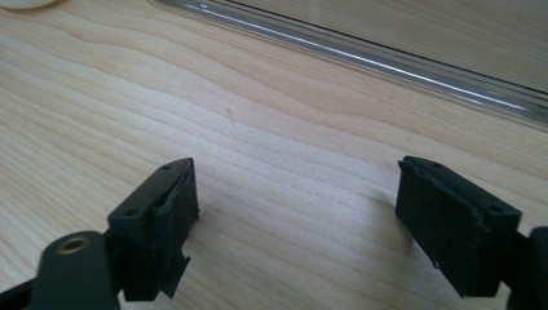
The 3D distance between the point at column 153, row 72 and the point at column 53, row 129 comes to 0.050 m.
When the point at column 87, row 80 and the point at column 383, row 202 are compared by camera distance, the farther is the point at column 87, row 80.
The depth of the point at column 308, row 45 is 0.147 m.
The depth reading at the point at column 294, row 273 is 0.094 m.
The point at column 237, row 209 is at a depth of 0.104 m.
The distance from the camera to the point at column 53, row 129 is 0.123 m.
